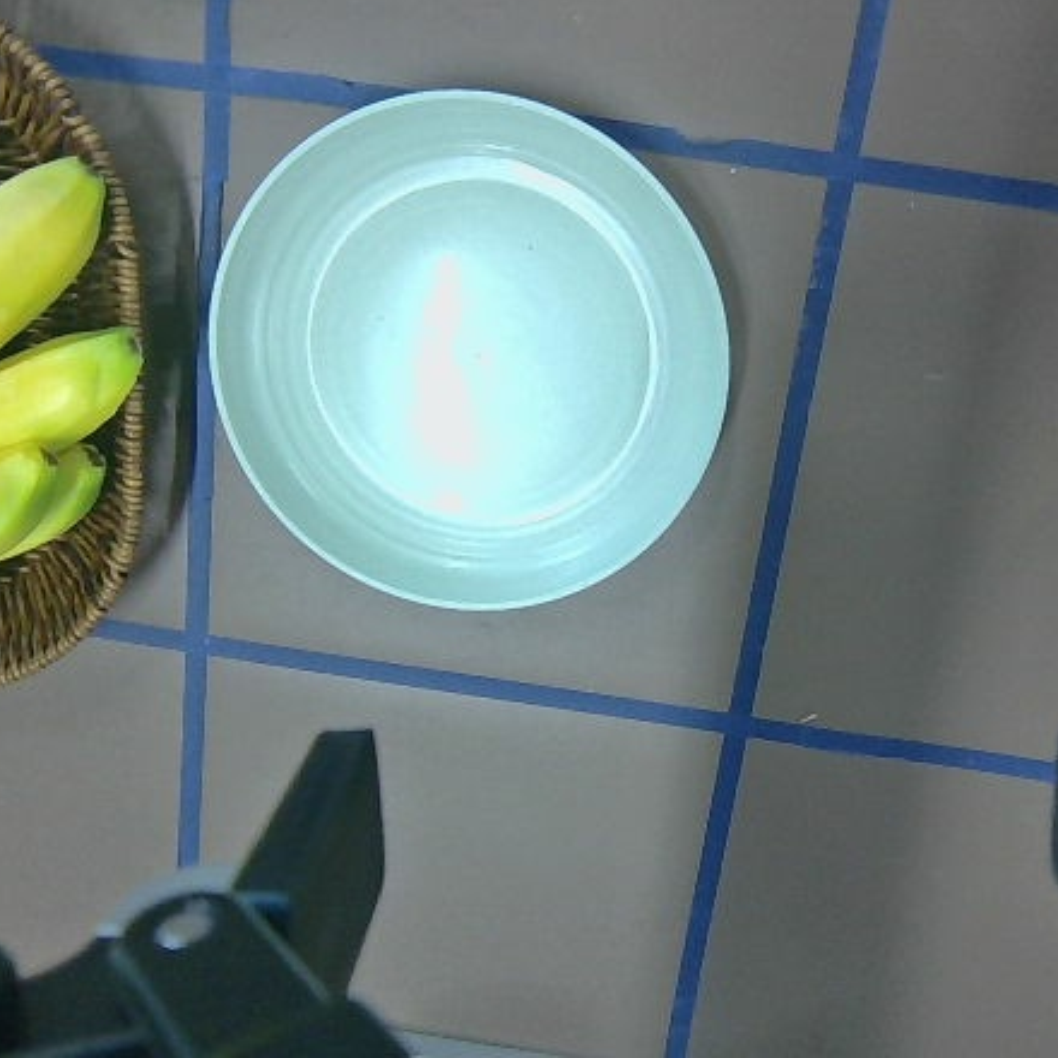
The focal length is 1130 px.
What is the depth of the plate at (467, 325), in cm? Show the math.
True size ≈ 19.6 cm
Edge pixels: (210, 349), (727, 349)
Size in the image = 727 − 210 = 517 px
Depth = focal length × true size ÷ size in the image = 1130 × 19.6 ÷ 517 = 42.8 cm
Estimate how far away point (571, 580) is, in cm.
44.9
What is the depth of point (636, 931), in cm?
52.2
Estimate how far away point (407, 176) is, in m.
0.419
